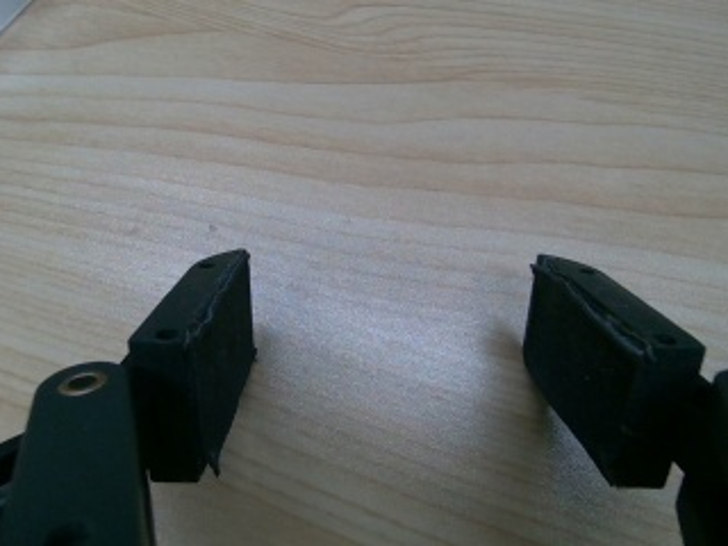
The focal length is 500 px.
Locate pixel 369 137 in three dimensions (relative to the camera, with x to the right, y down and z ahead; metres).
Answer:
(0.001, -0.037, 0.137)

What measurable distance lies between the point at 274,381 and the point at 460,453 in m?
0.04

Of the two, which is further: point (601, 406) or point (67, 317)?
point (67, 317)

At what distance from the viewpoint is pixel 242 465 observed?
0.10 metres

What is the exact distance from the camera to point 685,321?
0.11 m

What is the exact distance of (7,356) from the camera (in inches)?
4.07

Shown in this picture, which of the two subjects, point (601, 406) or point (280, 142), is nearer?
point (601, 406)

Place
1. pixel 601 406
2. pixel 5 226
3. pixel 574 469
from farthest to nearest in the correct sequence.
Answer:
pixel 5 226 → pixel 574 469 → pixel 601 406

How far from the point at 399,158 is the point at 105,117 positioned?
84 mm

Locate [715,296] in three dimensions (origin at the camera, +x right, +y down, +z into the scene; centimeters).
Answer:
(8.2, 0.6, 11.7)

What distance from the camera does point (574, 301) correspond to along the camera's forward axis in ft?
0.27

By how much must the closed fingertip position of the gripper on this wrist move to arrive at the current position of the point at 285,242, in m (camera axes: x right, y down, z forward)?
(-0.025, -0.016, 0.007)

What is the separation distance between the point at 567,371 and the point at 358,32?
126 millimetres

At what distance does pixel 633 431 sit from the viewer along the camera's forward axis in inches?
2.76

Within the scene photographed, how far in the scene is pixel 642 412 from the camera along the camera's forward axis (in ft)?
0.23

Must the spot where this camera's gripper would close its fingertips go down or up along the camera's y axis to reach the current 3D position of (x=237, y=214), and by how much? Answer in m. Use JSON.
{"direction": "up", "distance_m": 0.023}

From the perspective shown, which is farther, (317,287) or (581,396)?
(317,287)

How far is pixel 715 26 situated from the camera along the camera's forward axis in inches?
6.55

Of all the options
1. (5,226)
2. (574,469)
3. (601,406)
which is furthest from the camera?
(5,226)

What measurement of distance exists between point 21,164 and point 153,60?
5.0cm

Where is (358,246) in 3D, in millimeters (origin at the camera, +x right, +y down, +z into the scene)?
(-1, -6, 120)

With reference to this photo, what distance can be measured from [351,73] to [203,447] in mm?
119

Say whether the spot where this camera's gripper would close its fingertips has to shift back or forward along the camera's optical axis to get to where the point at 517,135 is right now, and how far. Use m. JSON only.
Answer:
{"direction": "forward", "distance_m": 0.027}

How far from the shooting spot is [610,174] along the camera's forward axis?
0.13 m

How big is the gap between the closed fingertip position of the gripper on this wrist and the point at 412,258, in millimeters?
15

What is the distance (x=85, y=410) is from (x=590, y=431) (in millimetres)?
72

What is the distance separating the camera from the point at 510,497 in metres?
0.09
